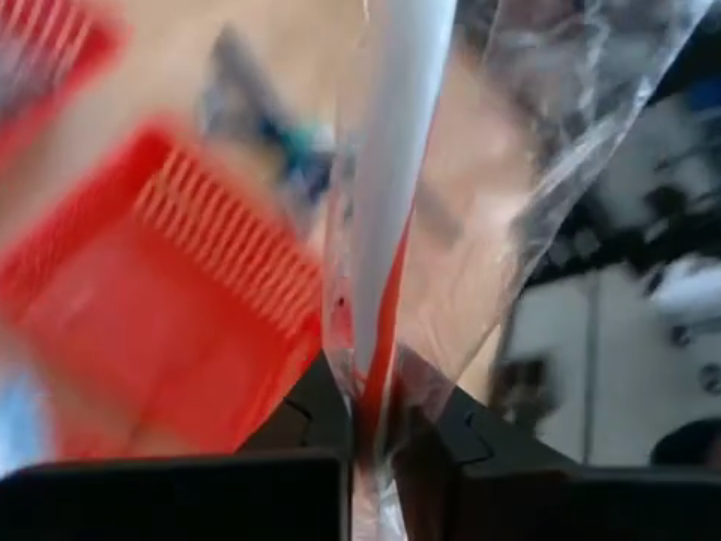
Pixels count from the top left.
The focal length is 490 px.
Query: What's the distance from my viewpoint to pixel (715, 305)? Answer in a sentence.
Result: It's roughly 11.1 feet from the lens.
Query: How far away does pixel (152, 148) sit from the point where this was shot? Tell me briefly.
Result: Close to 0.7 feet.
Query: depth check: pixel (299, 45) beyond pixel (645, 308)? (yes/no)
Result: no
Query: Depth estimate for pixel (651, 392), please. Answer in a sentence.
Result: Its depth is about 9.8 feet.
Query: Not the pixel distance, the real one: how far is pixel (299, 45) from pixel (296, 350)? Tell me briefly.
Result: Roughly 0.9 feet in a straight line.
Query: Could you figure out which of pixel (296, 350) and pixel (711, 287) is farther away? Answer in a sentence.
Result: Pixel (711, 287) is further.
